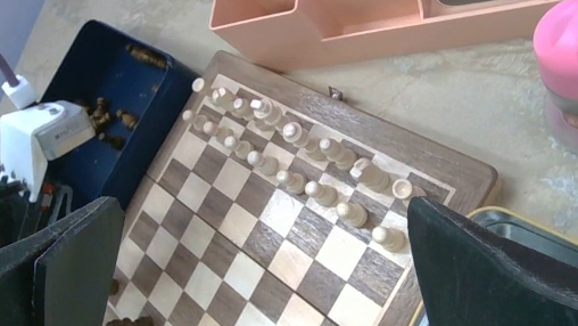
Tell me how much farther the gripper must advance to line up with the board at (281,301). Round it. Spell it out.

six centimetres

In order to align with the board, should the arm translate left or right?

right

